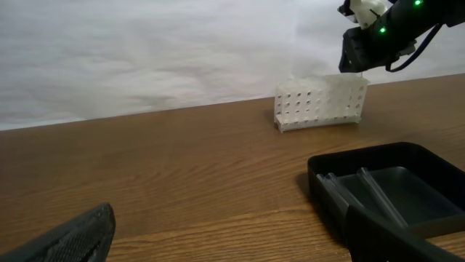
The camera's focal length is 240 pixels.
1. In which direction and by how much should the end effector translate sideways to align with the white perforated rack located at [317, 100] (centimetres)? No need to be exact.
right by 17 cm
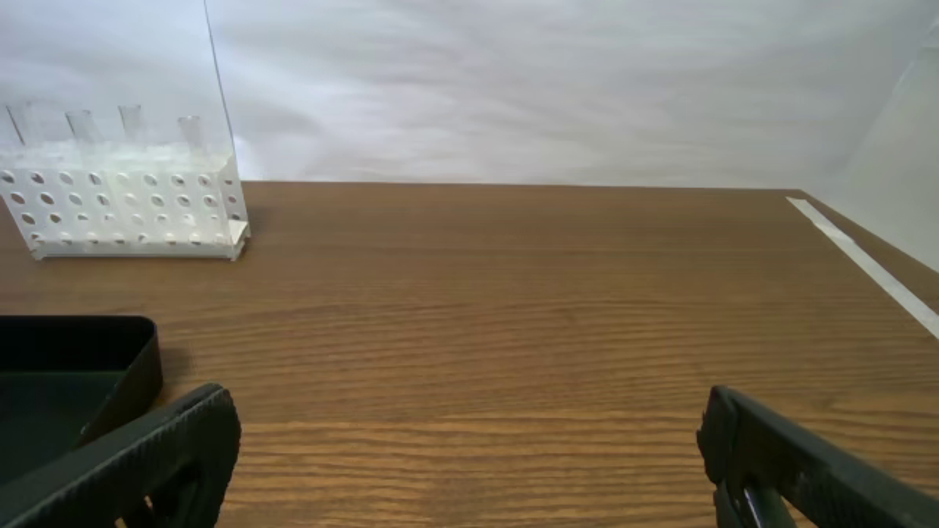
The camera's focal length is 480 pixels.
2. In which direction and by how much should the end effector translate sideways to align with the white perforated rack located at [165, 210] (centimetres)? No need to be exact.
left by 29 cm
